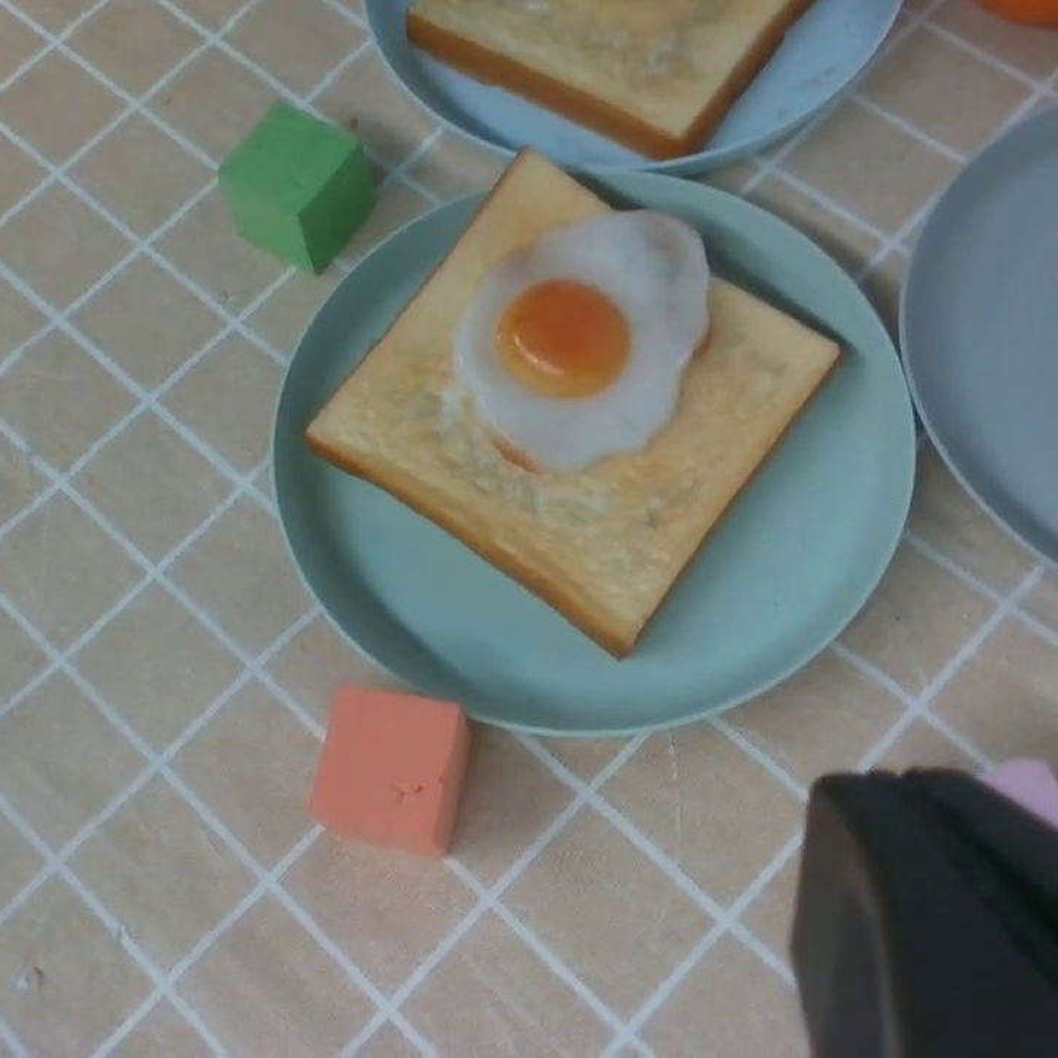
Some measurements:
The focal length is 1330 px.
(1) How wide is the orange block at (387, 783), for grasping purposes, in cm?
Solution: 3.8 centimetres
